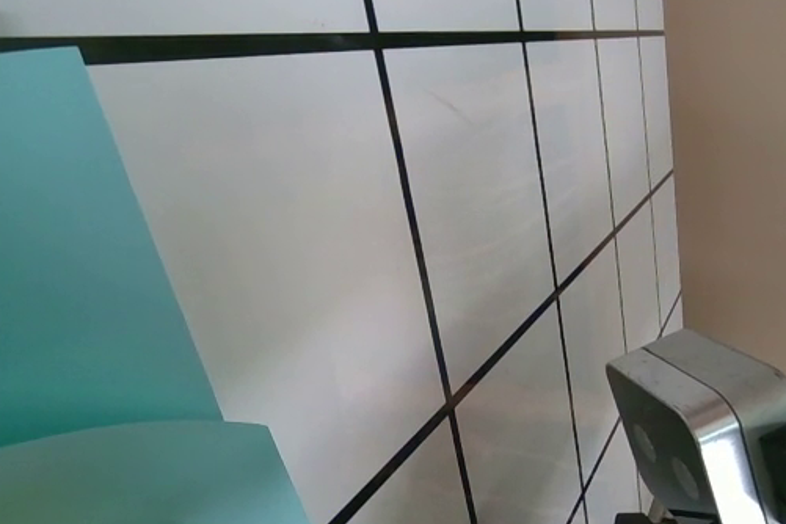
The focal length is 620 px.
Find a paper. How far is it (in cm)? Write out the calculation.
Pixel: (43, 319)
Opposite edges: (3, 55), (59, 431)
Apparent size = sqrt((59 - 3)**2 + (431 - 55)**2) = 380 px
True size ~ 5.0 cm
Depth = focal length * true size / apparent size = 620 * 5.0 / 380 = 8.2 cm
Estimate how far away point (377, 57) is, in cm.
15.1
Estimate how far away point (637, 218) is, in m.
0.383
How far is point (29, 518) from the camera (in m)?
0.081
